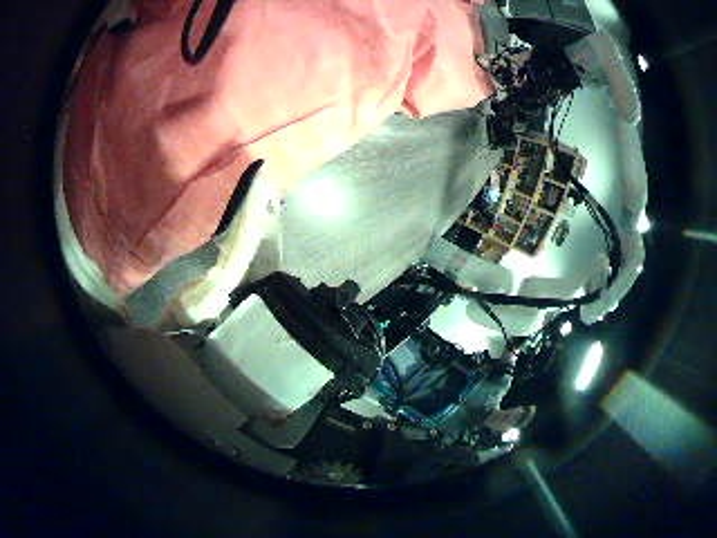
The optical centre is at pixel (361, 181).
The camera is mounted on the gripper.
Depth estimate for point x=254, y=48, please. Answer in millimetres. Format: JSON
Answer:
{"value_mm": 61}
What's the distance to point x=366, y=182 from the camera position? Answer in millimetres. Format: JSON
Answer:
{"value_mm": 165}
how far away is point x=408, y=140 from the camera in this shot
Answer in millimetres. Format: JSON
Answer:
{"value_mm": 185}
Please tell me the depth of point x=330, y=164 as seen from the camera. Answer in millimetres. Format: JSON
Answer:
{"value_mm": 134}
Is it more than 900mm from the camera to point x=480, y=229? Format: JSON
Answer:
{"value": true}
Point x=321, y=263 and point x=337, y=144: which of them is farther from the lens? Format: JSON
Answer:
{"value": "point x=321, y=263"}
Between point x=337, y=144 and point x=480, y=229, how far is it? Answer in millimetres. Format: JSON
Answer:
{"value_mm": 2786}
